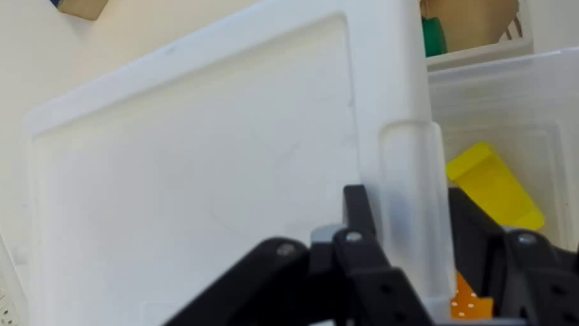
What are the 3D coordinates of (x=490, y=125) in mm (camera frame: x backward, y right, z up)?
(-302, 134, 25)

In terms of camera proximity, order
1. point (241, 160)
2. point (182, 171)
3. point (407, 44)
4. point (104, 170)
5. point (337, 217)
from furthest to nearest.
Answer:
1. point (104, 170)
2. point (182, 171)
3. point (241, 160)
4. point (337, 217)
5. point (407, 44)

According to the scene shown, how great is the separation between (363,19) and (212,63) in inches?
3.04

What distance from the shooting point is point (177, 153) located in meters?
0.24

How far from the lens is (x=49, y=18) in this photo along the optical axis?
0.52m

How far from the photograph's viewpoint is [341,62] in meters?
0.18

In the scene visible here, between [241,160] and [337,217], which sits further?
[241,160]

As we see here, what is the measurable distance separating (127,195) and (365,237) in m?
0.18

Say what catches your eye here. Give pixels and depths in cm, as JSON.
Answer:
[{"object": "white lid", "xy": [196, 182], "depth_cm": 23.1}, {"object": "storage box", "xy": [545, 89], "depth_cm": 28.6}]

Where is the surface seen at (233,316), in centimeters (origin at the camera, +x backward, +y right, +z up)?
(-9.5, -1.1, -3.1)

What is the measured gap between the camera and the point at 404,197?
155 mm

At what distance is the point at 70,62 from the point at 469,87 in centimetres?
40.4

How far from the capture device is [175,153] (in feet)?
0.78

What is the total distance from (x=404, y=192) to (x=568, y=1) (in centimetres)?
21.3

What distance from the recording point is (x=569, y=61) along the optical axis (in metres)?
0.28

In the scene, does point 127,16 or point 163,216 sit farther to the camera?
point 127,16

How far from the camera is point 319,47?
18.3 cm

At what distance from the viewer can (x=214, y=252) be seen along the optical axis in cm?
22.8
